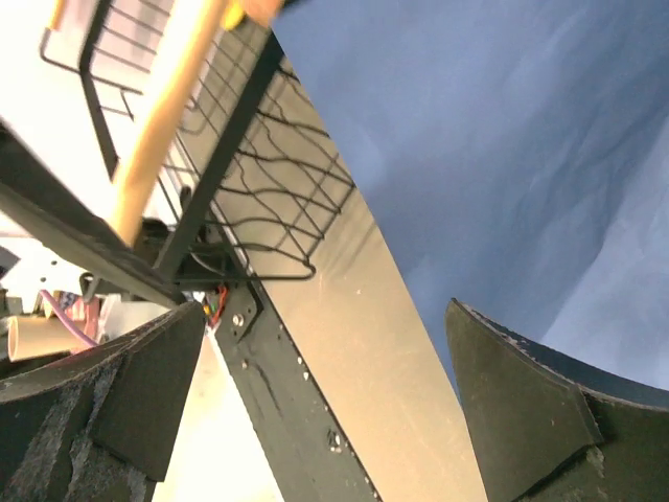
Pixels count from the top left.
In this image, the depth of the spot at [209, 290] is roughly 20.0 inches.
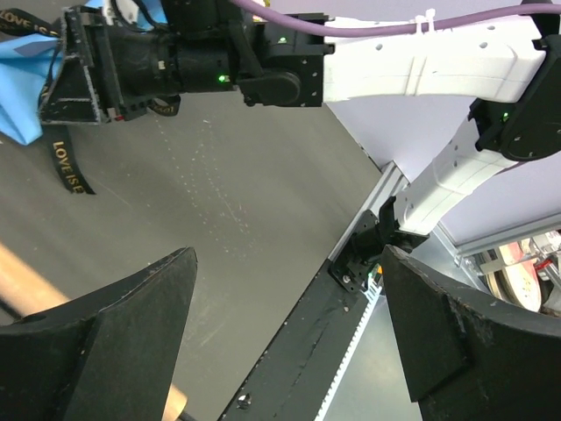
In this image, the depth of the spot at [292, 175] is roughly 25.1 inches.
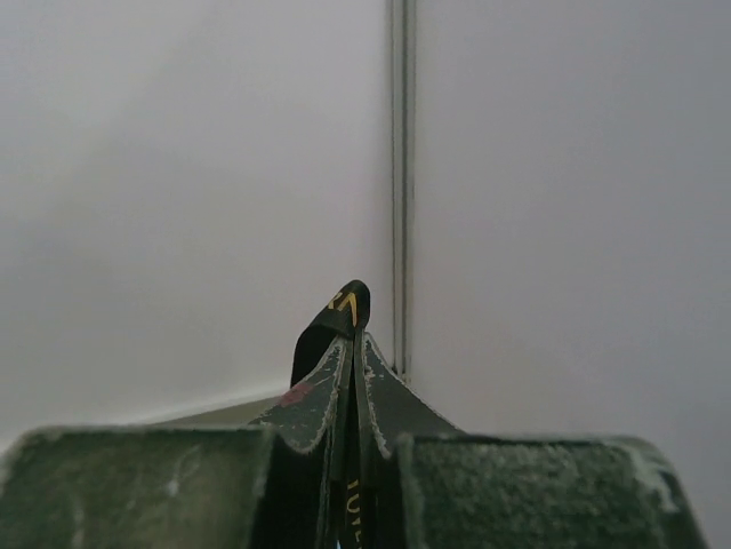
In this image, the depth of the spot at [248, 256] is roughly 30.3 inches.
